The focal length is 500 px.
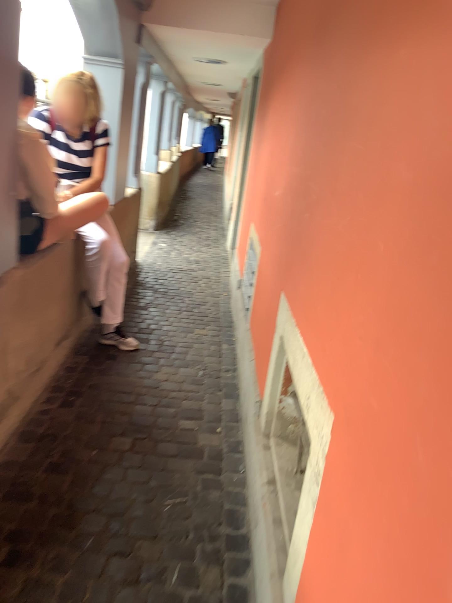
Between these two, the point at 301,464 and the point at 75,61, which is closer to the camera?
the point at 301,464

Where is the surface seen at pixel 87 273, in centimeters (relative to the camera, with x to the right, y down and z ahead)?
(-80, -13, 289)

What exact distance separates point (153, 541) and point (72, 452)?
58 cm

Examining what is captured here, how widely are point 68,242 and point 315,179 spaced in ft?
5.07

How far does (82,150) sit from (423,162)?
2.38m

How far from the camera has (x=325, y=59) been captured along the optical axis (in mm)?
1476

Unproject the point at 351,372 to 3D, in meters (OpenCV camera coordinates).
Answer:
(0.23, 0.14, 0.93)

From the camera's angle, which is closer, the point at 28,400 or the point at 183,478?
the point at 183,478

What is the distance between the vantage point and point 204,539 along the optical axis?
66.8 inches

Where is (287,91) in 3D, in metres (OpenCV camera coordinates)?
(0.28, -0.92, 2.28)

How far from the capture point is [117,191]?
3805 mm

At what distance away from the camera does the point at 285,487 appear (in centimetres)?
158

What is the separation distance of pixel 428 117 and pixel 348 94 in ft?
1.70

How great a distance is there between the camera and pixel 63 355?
2697 mm

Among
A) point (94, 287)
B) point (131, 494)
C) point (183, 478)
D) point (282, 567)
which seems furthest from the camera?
point (94, 287)

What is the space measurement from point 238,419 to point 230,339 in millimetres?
975

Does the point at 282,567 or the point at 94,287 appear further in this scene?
the point at 94,287

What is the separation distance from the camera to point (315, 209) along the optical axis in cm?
142

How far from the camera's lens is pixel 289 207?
1.82m

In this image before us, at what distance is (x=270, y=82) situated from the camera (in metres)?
2.85

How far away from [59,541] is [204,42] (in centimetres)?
386

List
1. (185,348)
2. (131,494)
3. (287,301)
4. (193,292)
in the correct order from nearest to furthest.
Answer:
(287,301), (131,494), (185,348), (193,292)

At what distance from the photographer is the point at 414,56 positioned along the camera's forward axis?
814 millimetres
